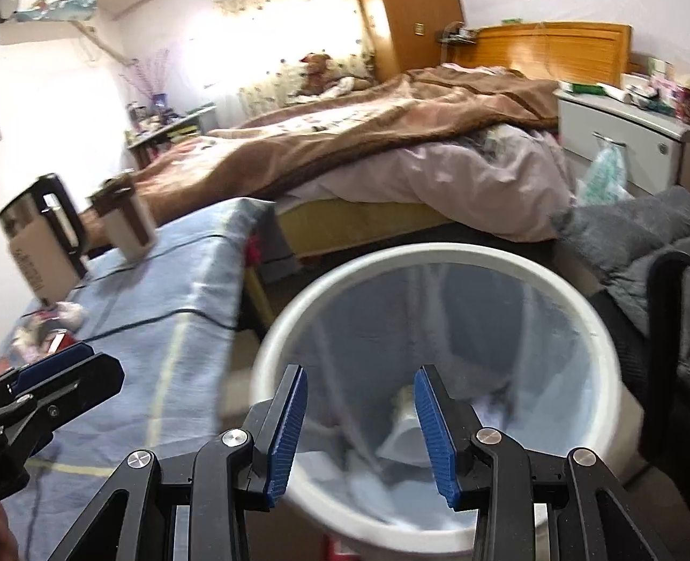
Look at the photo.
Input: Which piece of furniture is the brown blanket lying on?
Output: The brown blanket is on the bed.
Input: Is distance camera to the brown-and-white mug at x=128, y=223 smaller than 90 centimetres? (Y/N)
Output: Y.
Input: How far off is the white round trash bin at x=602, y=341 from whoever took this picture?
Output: 16.7 centimetres.
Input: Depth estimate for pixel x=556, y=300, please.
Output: About 21.7 centimetres from the camera.
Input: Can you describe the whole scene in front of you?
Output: I'm in a cluttered bedroom, with my gripper open above a round white bin that has a clear liner and some trash inside. To the left is a table covered with a blue cloth, holding a couple of containers and a dark cable. Behind the bin are a bed with a wooden headboard, a bright curtained window and a light-coloured bedside cabinet with things on top.
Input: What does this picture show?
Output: It shows my two gripper fingers with blue pads held over a lined round trash bin in a bedroom, with a cloth-covered table and a bed nearby.
